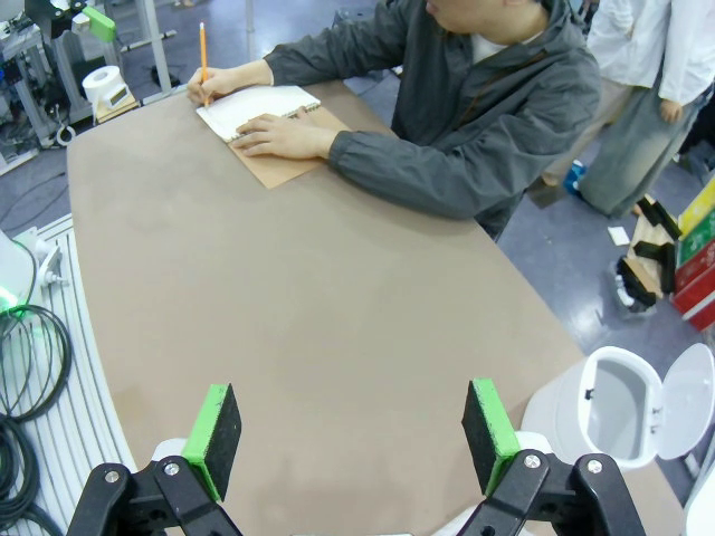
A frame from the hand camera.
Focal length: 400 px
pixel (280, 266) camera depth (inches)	21.9
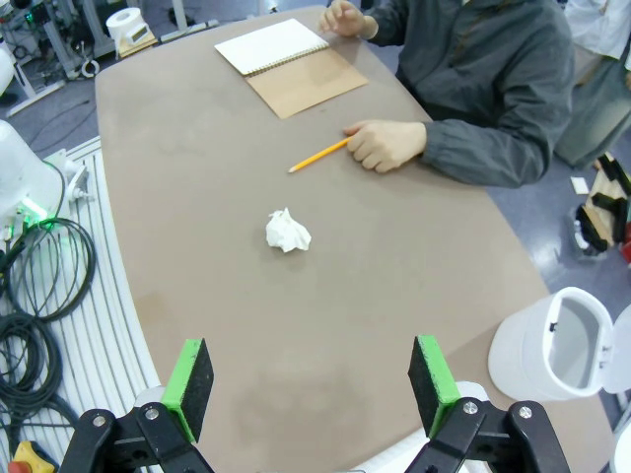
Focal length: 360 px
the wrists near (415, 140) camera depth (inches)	21.1
